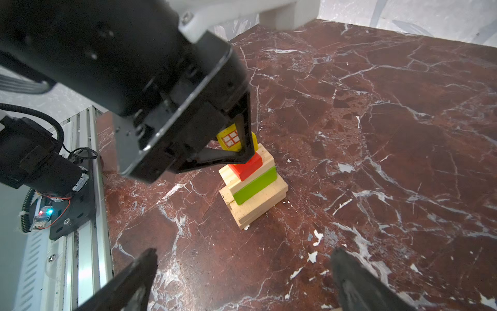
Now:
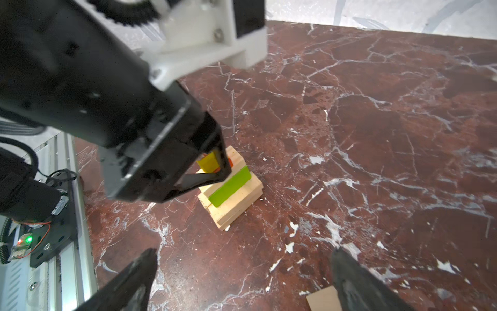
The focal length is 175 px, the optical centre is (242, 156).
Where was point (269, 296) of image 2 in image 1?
[288, 304]
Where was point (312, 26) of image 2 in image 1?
[346, 26]
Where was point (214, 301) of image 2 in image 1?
[230, 300]
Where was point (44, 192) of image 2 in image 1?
[66, 168]
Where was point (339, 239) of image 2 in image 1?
[368, 256]
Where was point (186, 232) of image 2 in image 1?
[204, 225]
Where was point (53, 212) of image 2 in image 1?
[73, 188]
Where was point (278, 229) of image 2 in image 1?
[300, 235]
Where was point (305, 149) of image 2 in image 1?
[333, 155]
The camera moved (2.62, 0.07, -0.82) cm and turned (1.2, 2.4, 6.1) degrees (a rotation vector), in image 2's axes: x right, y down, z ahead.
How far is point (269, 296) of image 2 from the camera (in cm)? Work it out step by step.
In image 1: (288, 304)
Lens distortion: small, but non-square pixels can throw off triangulation
Depth by eye ~ 18.7 cm
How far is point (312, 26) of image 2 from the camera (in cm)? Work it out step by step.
In image 1: (346, 26)
Lens distortion: small, but non-square pixels can throw off triangulation
Depth by eye ~ 50.5 cm
